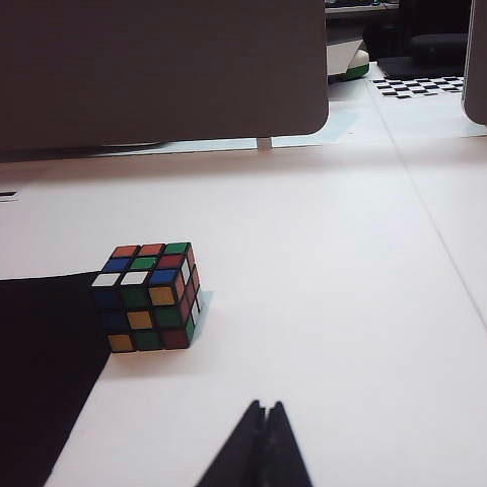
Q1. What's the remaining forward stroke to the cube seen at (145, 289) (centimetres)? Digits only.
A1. 18

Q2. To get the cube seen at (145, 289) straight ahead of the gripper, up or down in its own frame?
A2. down

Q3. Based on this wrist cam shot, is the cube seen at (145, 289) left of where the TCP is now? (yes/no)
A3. Yes

